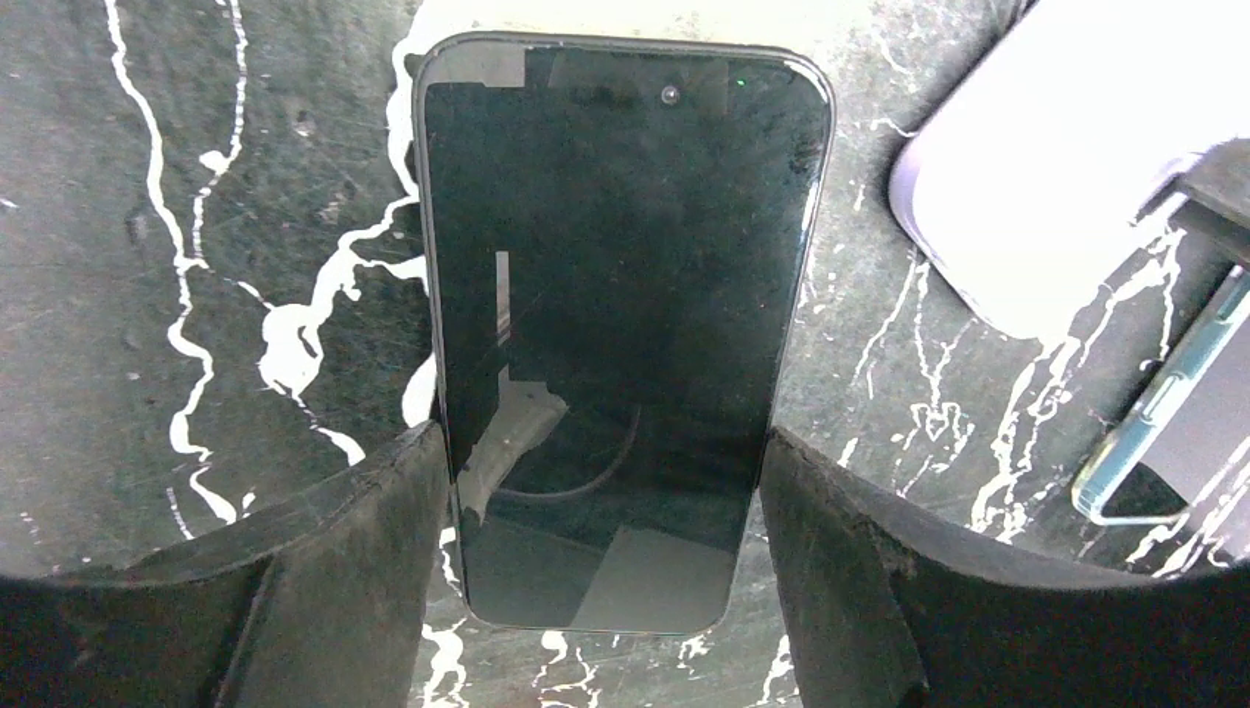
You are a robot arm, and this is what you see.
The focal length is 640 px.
camera depth of the phone seen at (x=622, y=158) - 4.3 inches.
the phone seen at (x=622, y=158) measured width - 2.7 inches.
